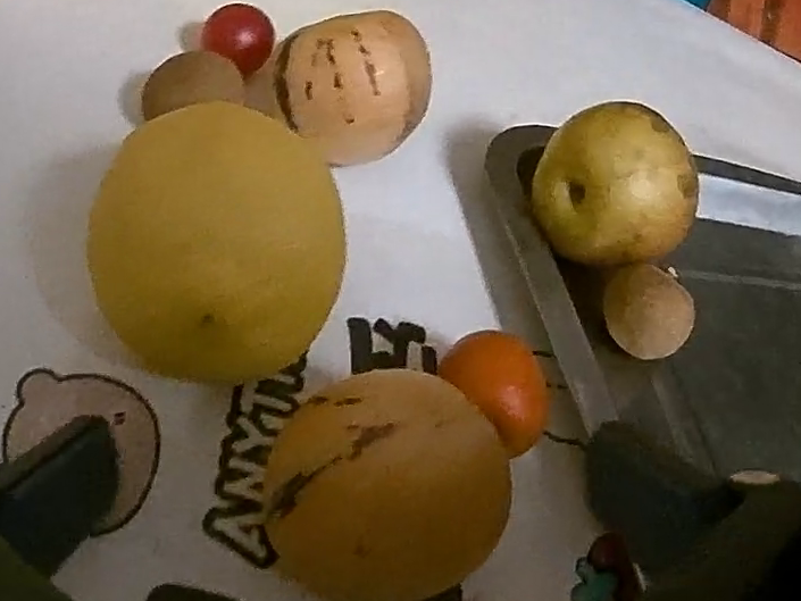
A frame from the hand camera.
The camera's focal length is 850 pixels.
<question>If an outpainting tool extended the scene outward past the big yellow fruit at (215, 242), away from the striped tan fruit at (353, 77), which border would grow, left or right?
A) right
B) left</question>
<answer>B)</answer>
<question>In a mirrored copy of this image, which would be further right, the big yellow fruit at (215, 242) or the speckled yellow-orange fruit at (385, 483)?
A) the big yellow fruit
B) the speckled yellow-orange fruit</question>
<answer>A)</answer>
<question>To separate the orange at (492, 370) from the striped tan fruit at (353, 77) by inserting the gripper between them, on which side of the striped tan fruit at (353, 77) does it enter in the image, right or left?
A) right
B) left</question>
<answer>A)</answer>
<question>To touch the striped tan fruit at (353, 77), would the camera have to travel farther than the speckled yellow-orange fruit at (385, 483) is from it?
A) yes
B) no</question>
<answer>A)</answer>
<question>Which wording, farther from or closer to, turns 'the speckled yellow-orange fruit at (385, 483) is ___ the lens than the striped tan fruit at (353, 77)' into a correct statement?
A) farther from
B) closer to</question>
<answer>B)</answer>
